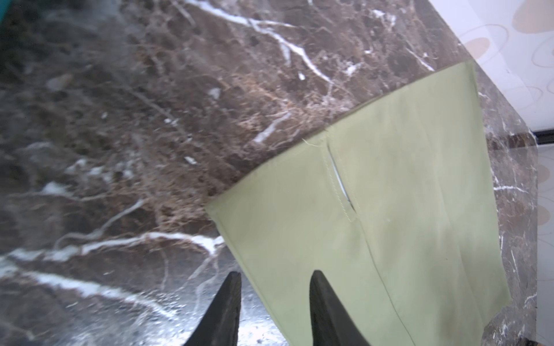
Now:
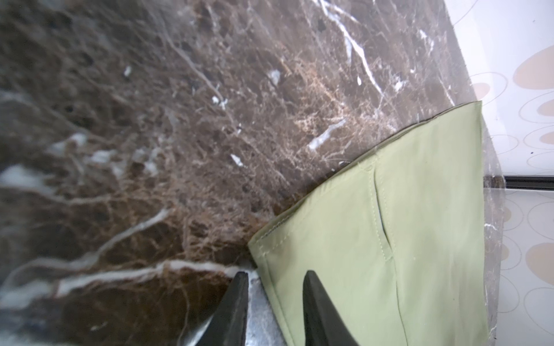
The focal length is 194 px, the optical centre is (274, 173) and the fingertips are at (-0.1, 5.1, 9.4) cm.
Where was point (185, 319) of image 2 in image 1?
[165, 270]
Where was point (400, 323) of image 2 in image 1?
[377, 277]
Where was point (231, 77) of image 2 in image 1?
[178, 102]
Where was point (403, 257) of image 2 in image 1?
[373, 219]
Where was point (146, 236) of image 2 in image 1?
[130, 217]
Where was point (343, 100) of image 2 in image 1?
[286, 97]
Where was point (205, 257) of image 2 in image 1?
[175, 229]
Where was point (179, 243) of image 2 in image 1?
[154, 221]
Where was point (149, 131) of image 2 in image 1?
[123, 150]
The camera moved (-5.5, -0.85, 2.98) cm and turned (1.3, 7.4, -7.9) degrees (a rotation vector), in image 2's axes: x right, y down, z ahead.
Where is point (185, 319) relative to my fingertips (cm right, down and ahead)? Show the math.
Match in image 1: (165, 270)
Lens distortion: small
Without the rotation = (165, 270) rotated by (-1.3, -7.4, 7.9) degrees = (113, 265)
Disparity in x = 113 - 185 = -72 px
Pixels from centre = 113 - 274 = -161 px
Depth = (focal length × move right - pixels from centre × move ahead) / disparity = (194 × (-5.5) - (-161) × 2.98) / (-72) = (-1067 - (-479.78)) / (-72) = -587.22 / (-72) = 8.2 cm
Right of the camera ≈ -3.8 cm
Down from the camera ≈ 5.8 cm
From the fingertips = (right, down, depth) - fingertips = (-3.8, 5.8, 8.2) - (-0.1, 5.1, 9.4) = (-3.7, 0.7, -1.2) cm
Is that point where the fingertips would close? maybe
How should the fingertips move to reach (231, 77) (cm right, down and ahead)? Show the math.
Match in image 1: (178, 102)
Lens distortion: small
Without the rotation = (178, 102) rotated by (-1.3, -7.4, 7.9) degrees = (157, 87)
Disparity in x = 157 - 231 = -74 px
Pixels from centre = 157 - 274 = -117 px
Depth = (focal length × move right - pixels from centre × move ahead) / disparity = (194 × (-5.5) - (-117) × 2.98) / (-74) = (-1067 - (-348.66)) / (-74) = -718.34 / (-74) = 9.7 cm
Right of the camera ≈ -2.2 cm
Down from the camera ≈ -4.5 cm
From the fingertips = (right, down, depth) - fingertips = (-2.2, -4.5, 9.7) - (-0.1, 5.1, 9.4) = (-2.1, -9.6, 0.3) cm
Is that point where the fingertips would close? no
